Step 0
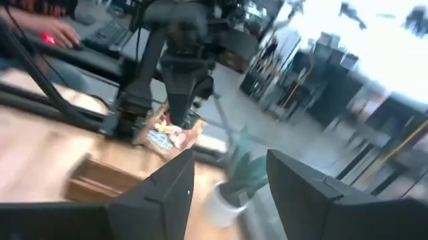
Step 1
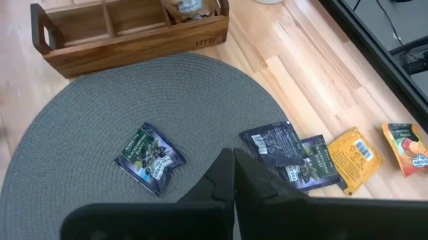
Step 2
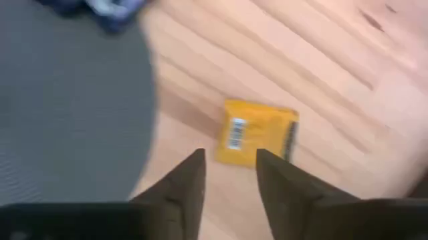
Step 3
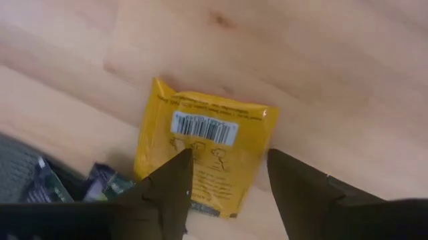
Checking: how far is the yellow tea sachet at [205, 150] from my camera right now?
11 centimeters
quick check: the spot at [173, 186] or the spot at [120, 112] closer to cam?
The spot at [173, 186]
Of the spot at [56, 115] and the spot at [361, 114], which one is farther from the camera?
The spot at [56, 115]
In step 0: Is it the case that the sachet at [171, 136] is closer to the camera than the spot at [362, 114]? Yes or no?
Yes
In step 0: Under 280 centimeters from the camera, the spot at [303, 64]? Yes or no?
No
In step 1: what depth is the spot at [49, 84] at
30 centimeters
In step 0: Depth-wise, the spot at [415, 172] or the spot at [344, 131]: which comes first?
The spot at [415, 172]
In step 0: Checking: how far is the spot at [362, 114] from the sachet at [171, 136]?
522 centimeters
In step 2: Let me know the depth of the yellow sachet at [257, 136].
22 centimeters
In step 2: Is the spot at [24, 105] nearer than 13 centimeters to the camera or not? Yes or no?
No
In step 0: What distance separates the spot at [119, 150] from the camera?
60 centimeters
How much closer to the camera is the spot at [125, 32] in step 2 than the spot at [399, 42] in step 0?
372 centimeters
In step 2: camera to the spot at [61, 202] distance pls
23 centimeters
